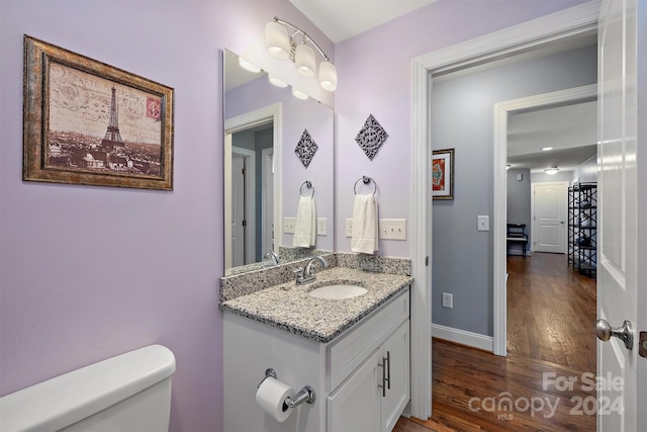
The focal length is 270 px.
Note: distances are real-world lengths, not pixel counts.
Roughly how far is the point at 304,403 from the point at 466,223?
2.08 meters

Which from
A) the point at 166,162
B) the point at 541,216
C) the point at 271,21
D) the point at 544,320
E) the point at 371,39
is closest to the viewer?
the point at 166,162

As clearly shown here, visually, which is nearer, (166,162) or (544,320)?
(166,162)

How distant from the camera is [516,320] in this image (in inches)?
113

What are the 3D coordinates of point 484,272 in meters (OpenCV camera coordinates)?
(1.37, 0.48, 2.31)

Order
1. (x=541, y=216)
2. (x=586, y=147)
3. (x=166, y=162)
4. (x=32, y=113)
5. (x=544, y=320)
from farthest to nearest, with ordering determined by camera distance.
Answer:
(x=541, y=216), (x=586, y=147), (x=544, y=320), (x=166, y=162), (x=32, y=113)

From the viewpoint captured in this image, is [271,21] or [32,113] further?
[271,21]

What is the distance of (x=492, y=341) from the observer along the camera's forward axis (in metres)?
2.25

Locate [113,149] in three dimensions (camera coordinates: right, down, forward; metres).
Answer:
(-0.66, -0.21, 0.86)

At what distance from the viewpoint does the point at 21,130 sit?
694mm

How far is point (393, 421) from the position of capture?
1350mm

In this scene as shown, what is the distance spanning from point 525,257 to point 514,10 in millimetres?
7508

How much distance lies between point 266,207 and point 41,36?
3.15ft

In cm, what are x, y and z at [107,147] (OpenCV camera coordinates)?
(-67, -21, 84)

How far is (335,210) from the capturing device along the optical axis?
1.85 meters

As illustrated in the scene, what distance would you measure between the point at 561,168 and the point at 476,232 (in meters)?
7.46

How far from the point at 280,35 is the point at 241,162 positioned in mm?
613

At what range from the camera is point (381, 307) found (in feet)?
3.98

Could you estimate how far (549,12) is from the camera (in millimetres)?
1232

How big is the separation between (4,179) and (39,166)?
0.25 feet

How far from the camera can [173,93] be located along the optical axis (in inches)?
39.4

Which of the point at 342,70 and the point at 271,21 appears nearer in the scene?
the point at 271,21

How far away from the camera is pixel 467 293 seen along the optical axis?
7.86ft
